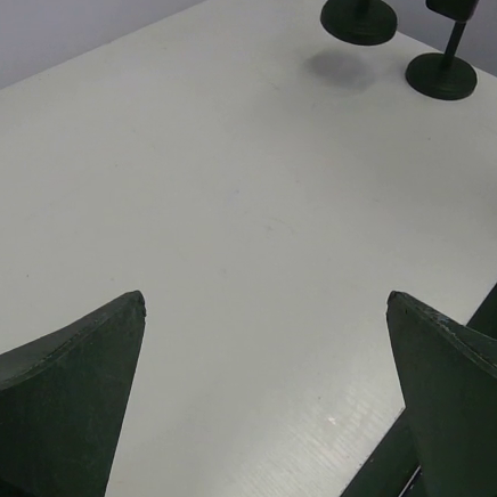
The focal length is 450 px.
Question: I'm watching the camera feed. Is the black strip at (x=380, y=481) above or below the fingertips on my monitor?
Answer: Below.

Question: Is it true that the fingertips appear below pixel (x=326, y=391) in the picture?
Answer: No.

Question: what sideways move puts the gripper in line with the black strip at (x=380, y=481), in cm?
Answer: 9.4cm to the right.

